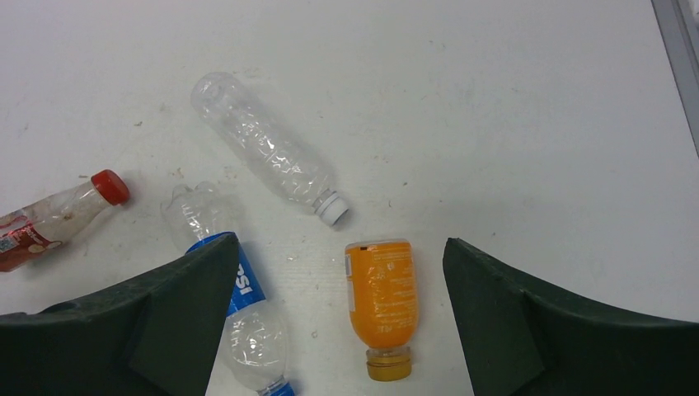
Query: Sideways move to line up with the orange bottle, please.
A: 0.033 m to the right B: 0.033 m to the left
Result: A
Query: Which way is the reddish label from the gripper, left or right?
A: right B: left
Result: B
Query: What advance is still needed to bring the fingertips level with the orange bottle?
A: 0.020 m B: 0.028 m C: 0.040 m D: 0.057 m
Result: D
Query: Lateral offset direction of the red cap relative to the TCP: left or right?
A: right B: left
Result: B
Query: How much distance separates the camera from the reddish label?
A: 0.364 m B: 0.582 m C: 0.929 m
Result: A
